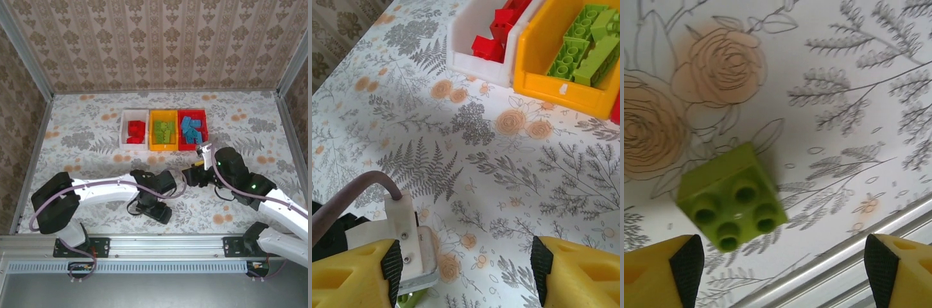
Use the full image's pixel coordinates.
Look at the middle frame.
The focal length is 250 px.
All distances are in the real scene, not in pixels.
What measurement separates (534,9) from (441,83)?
7.32 inches

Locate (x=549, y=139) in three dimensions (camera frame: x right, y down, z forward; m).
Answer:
(0.101, -0.018, 0.307)

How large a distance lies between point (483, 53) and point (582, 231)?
24.9 cm

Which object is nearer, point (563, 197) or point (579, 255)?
point (579, 255)

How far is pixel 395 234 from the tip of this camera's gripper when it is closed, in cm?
11.5

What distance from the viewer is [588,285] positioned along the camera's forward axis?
2.31 inches

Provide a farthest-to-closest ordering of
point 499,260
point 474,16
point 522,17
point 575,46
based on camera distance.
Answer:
point 474,16 > point 575,46 > point 522,17 > point 499,260

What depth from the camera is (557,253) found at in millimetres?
75

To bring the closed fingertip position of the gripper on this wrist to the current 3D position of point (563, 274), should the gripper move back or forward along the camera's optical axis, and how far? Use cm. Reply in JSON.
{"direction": "back", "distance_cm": 2.6}

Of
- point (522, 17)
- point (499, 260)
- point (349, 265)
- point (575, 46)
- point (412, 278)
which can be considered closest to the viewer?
point (349, 265)

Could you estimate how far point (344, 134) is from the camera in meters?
0.48

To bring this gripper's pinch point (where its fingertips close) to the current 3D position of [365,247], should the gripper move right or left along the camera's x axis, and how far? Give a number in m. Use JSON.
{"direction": "left", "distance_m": 0.033}

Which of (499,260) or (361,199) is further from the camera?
(361,199)

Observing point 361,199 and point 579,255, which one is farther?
point 361,199

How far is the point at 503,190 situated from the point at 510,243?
0.06 meters

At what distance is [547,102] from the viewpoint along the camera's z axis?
33.0 cm

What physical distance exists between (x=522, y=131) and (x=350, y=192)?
0.814ft

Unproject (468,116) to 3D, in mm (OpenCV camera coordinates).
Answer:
(4, -56, 373)

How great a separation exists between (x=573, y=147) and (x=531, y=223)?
101 millimetres

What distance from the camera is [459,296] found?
26.7 centimetres

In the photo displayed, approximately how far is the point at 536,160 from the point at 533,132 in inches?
1.50

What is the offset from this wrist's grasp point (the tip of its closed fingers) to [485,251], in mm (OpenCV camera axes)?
(21, 72, 184)

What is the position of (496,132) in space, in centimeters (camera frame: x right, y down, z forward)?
(4.1, -2.8, 34.1)

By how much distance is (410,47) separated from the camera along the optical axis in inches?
20.48

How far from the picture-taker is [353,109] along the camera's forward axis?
0.50 m

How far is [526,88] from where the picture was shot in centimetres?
31.3

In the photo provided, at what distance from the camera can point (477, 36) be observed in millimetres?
337
